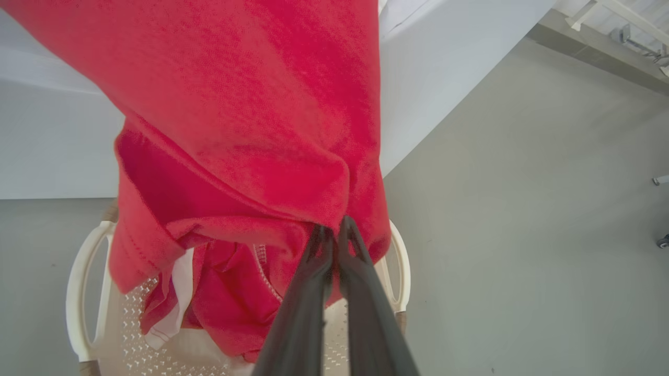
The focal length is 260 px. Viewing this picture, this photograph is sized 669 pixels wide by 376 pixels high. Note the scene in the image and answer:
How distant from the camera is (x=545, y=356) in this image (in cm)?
50.4

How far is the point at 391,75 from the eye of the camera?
0.232m

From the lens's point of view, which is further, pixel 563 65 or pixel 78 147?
pixel 563 65

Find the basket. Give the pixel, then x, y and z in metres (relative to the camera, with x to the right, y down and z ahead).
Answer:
(79,292), at (-0.218, 0.076, 0.199)

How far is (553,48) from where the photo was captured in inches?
47.06

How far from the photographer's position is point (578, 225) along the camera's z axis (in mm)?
705

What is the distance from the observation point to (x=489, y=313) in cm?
50.0

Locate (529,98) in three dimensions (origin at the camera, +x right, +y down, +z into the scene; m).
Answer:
(0.696, -0.378, 0.901)

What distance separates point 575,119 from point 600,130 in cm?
14.6

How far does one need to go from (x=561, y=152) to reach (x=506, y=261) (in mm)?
543

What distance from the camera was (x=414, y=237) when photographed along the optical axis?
0.514m

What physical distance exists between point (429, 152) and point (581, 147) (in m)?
0.713

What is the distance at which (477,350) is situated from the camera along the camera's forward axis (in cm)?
46.2

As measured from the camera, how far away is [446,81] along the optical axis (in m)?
0.255

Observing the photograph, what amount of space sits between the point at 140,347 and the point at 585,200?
111.1 centimetres

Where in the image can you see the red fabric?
(251, 104)

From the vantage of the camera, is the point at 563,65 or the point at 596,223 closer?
the point at 596,223

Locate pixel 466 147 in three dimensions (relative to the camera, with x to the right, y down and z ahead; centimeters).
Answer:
(34.5, -14.8, 67.7)

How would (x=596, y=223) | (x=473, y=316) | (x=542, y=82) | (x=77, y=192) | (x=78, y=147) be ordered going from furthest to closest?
(x=542, y=82), (x=596, y=223), (x=473, y=316), (x=77, y=192), (x=78, y=147)
